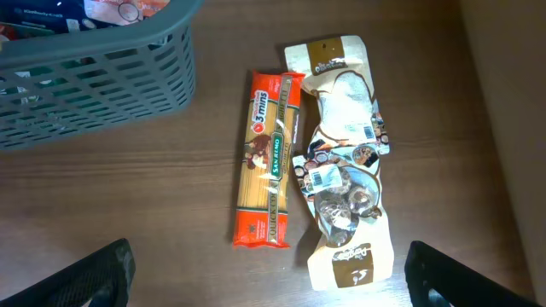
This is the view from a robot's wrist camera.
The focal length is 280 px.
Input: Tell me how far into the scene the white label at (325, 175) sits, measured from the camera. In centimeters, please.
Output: 46.5
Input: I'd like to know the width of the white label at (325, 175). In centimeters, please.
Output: 4.8
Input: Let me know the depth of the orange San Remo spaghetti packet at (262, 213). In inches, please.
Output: 16.8
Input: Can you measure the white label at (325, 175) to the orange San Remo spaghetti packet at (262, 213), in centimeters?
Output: 12.5
